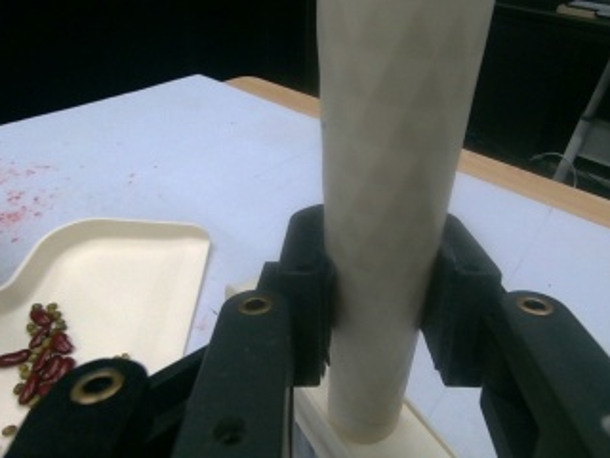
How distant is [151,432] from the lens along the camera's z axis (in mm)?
63

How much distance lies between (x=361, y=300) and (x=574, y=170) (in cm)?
167.5

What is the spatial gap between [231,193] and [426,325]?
0.31 m

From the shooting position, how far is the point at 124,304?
27.2 centimetres

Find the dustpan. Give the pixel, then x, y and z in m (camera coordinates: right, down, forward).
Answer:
(113, 277), at (-0.129, 0.033, 0.290)

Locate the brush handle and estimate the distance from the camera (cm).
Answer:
(395,191), 6.8 cm

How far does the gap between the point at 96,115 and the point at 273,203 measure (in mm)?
276

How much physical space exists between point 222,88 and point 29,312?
1.345ft

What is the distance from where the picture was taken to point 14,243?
1.032 ft

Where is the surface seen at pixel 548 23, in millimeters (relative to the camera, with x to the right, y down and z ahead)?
(555, -469, 898)

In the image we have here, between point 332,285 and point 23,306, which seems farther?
point 23,306

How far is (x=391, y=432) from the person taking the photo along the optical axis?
5.09 inches

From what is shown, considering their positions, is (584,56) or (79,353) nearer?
(79,353)

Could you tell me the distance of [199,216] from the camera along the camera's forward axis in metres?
0.35

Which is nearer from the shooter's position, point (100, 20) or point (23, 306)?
point (23, 306)

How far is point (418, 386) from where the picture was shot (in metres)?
0.23

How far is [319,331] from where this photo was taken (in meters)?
0.08

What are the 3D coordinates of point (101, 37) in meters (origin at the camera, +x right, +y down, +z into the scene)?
(-0.568, -0.540, 1.206)

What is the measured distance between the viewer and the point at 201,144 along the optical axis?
452mm
